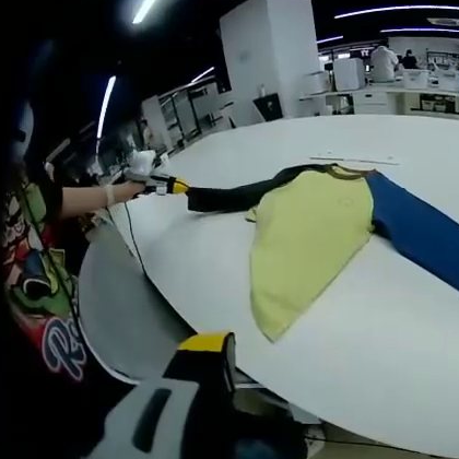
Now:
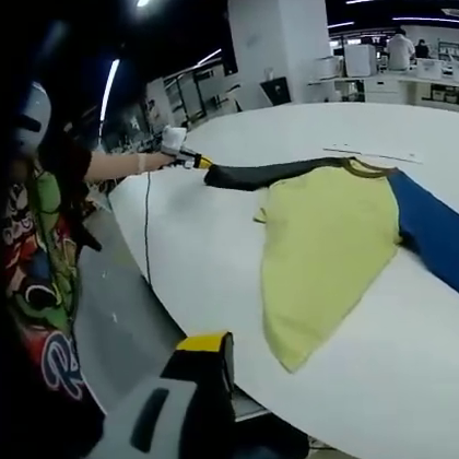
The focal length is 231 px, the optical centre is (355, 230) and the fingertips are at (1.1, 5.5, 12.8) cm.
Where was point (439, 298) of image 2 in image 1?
[412, 278]
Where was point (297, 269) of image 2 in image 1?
[282, 256]
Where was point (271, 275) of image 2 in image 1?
[259, 263]
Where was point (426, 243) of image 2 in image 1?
[398, 230]
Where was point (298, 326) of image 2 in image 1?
[281, 301]
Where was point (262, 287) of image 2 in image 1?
[251, 272]
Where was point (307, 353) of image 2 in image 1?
[287, 324]
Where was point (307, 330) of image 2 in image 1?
[288, 305]
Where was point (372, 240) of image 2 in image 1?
[348, 231]
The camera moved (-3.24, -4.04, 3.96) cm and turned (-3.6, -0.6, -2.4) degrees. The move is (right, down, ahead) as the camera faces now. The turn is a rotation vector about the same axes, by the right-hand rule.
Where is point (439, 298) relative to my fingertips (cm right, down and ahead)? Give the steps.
Same point in image 1: (412, 278)
Lens distortion: too large to triangulate
Estimated depth ≈ 27.6 cm
Right of the camera ≈ 10.9 cm
Down from the camera ≈ 8.8 cm
Offset = (right, down, depth) - fingertips = (10.9, 8.8, 27.6) - (1.1, 5.5, 12.8) = (9.8, 3.3, 14.8) cm
If I closed now, would that point be between the fingertips? no
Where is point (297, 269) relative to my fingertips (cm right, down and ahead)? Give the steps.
Same point in image 1: (282, 256)
Lens distortion: small
Corrected for the turn = (282, 256) rotated by (3.6, 0.6, 2.4) degrees = (284, 238)
Shift in y = 238 - 269 = -31 px
Pixels from centre = 238 - 230 = 8 px
Depth = (focal length · move down - pixels from centre · move ahead) / shift = (231 · (-4.04) - 8 · 3.96) / (-31) = (-933.24 - 31.68) / (-31) = -964.92 / (-31) = 31.1 cm
Right of the camera ≈ -8.0 cm
Down from the camera ≈ 5.3 cm
Offset = (right, down, depth) - fingertips = (-8.0, 5.3, 31.1) - (1.1, 5.5, 12.8) = (-9.1, -0.2, 18.3) cm
If I closed now, would that point be between the fingertips? no
